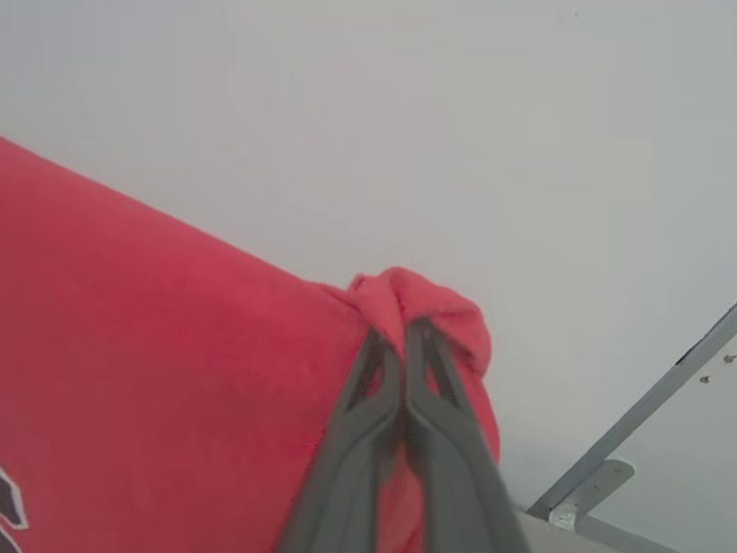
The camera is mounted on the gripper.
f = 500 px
Question: What's the distance to the point at 636,35 from the camera position, in mm? A rough figure will do. Digits only.
Answer: 330

Question: At what distance from the camera does the point at 265,40 appear, in mm? A rough figure will do. Digits only.
Answer: 386

Question: Report the depth value at the point at 729,65. Measure in mm. A rough figure will do. Digits only.
Answer: 329

Question: Checking: how far is the point at 304,231 from my camera right now, in mm? A rough figure will do. Digits only.
Answer: 492

Question: Is the point at 163,62 nearer to the camera than the point at 675,119, or the other way round?
Answer: point at 675,119

Question: Tell me how far into the scene the point at 409,133 sits, measured from the camera. Measure in mm. A rough figure will do. Digits only.
Answer: 410

